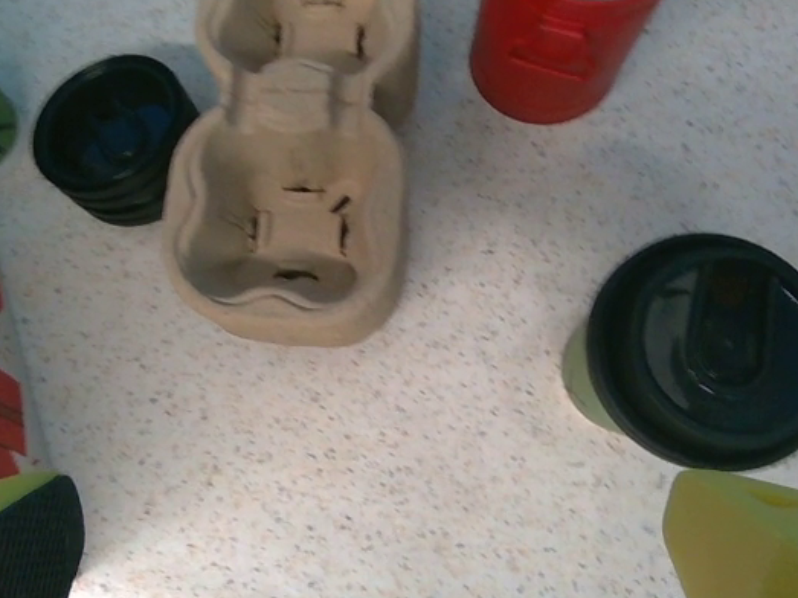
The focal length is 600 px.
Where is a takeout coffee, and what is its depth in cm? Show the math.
Location: (713, 350)
Edge pixels: (661, 458), (765, 249)
Span in pixels = √((765 − 661)² + (458 − 249)²) = 233 px
Physical span ≈ 8.4 cm
Depth = focal length × physical span / span in pixels = 600 × 8.4 / 233 = 21.6 cm
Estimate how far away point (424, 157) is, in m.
0.364
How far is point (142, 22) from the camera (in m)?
0.404
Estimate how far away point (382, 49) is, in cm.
28.1
